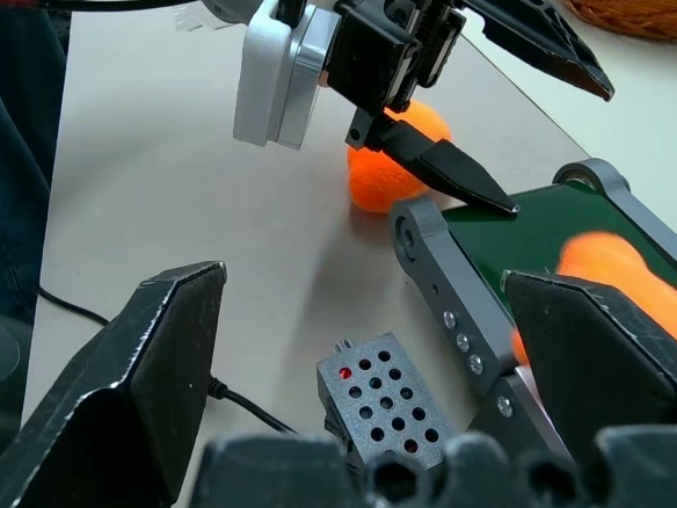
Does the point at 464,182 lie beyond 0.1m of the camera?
Yes.

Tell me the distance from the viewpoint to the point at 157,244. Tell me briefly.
The point at 157,244 is at a depth of 0.283m.

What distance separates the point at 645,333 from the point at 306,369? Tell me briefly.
The segment joining the point at 645,333 and the point at 306,369 has a length of 0.181m.

